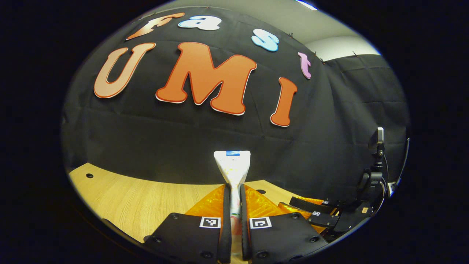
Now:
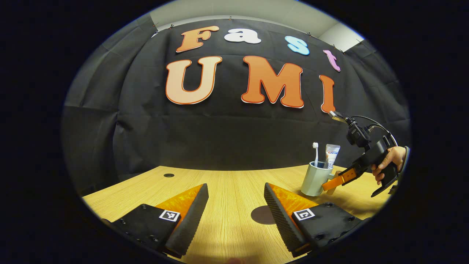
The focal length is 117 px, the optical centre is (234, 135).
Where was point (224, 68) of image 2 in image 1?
[152, 56]
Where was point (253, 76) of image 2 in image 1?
[180, 66]
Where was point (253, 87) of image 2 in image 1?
[175, 80]
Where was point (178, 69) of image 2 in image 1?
[113, 57]
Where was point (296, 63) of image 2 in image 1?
[252, 57]
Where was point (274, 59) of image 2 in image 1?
[222, 49]
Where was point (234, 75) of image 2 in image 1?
[160, 65]
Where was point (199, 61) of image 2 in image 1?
[134, 48]
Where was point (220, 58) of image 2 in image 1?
[153, 45]
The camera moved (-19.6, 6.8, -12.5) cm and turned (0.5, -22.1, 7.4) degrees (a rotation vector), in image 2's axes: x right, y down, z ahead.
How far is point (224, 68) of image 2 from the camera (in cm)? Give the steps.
Same point in image 1: (152, 56)
Lens distortion: too large to triangulate
Estimated depth ≈ 52.0 cm
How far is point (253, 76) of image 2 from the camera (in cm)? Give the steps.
Same point in image 1: (180, 66)
Lens distortion: too large to triangulate
Estimated depth ≈ 53.6 cm
